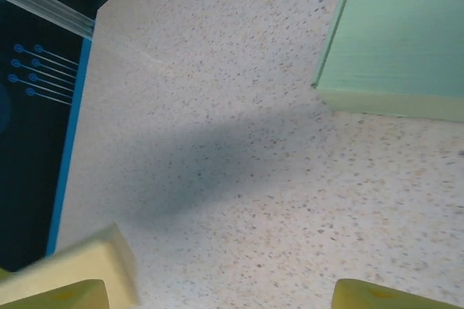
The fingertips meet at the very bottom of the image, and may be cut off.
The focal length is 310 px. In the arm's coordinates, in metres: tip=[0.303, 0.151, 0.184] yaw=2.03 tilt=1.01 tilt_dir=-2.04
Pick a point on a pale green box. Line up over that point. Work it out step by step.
Pale green box: pixel (391, 60)
Going straight down, the gripper lands at: (389, 279)
Error right in the image ≈ 0.035 m
Error up in the image ≈ 0.138 m
Image right, in the arm's axes = (cos(yaw), sin(yaw)) = (cos(2.03), sin(2.03)) = (-0.443, 0.896)
Image up, in the arm's axes = (-sin(yaw), cos(yaw)) = (-0.896, -0.443)
Move = error right × image right + error up × image up = 0.035 × (-0.443, 0.896) + 0.138 × (-0.896, -0.443) = (-0.139, -0.030) m
Goal = tip + move = (0.303, 0.151) + (-0.139, -0.030) = (0.164, 0.121) m
Length of the move = √((-0.139)² + (-0.030)²) = 0.142 m
Lined up before the move (within 0.02 m)? 0.142 ≥ 0.02, so no
